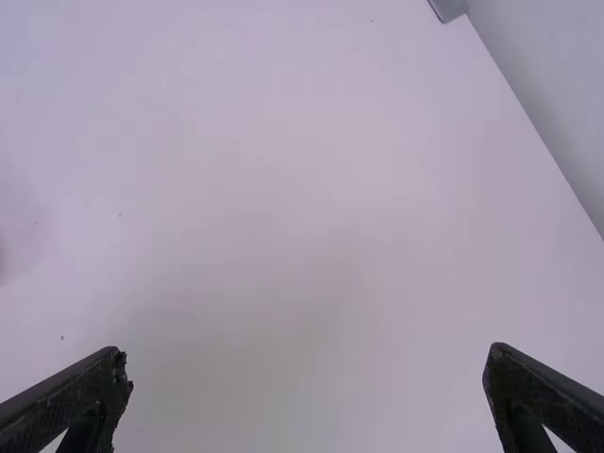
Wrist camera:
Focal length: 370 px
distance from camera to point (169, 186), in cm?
19.9cm
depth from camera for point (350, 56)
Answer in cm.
25.5cm
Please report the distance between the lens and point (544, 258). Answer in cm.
29.1cm
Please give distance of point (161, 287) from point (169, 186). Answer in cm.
5.4cm
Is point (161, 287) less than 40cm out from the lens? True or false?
true
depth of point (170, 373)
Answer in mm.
185mm
